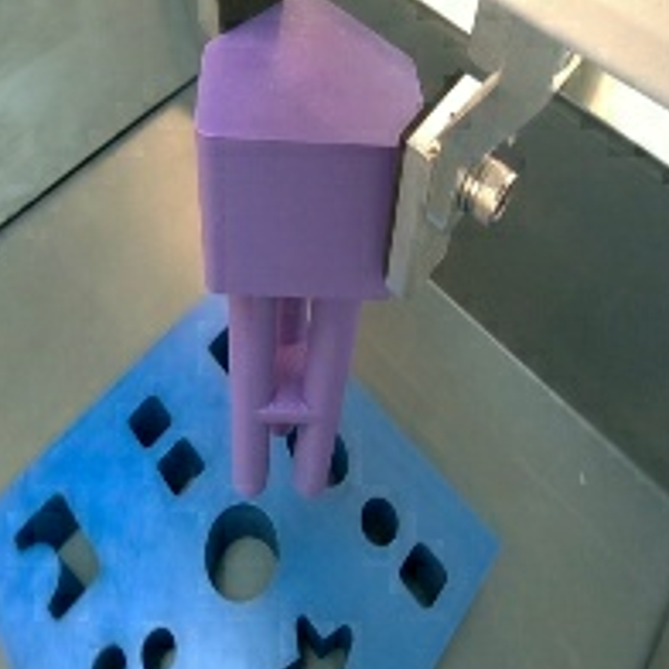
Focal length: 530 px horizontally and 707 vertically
Operator: Please report the distance between the lens and the spot at column 476, row 302. Report lengths in centimetres. Roughly is fine. Don't use digits.
Robot: Forty-five centimetres
Operator: Please report the distance between the lens and the spot at column 73, row 250. Report lengths in centimetres. Roughly is fine. Don't use digits.
Robot: Forty-five centimetres
Operator: Please report the distance between the lens and the spot at column 541, row 445. Report lengths in centimetres. Roughly is fine. Don't use digits.
Robot: Forty-one centimetres
Operator: Please report the distance between the lens and the spot at column 657, row 230. Report lengths in centimetres. Roughly is fine. Don't use digits.
Robot: Thirty-four centimetres
Operator: Please report the distance between the lens and the spot at column 336, row 192. Report lengths in centimetres. Roughly is fine. Don't use digits.
Robot: Thirteen centimetres
Operator: Please report the distance between the lens and the spot at column 377, row 585. Report lengths in centimetres. Roughly is fine. Don't use digits.
Robot: Thirty-one centimetres
Operator: Quick one: depth of the spot at column 592, row 609? Report lengths in centimetres. Roughly is fine. Don't use digits.
Robot: Thirty-seven centimetres
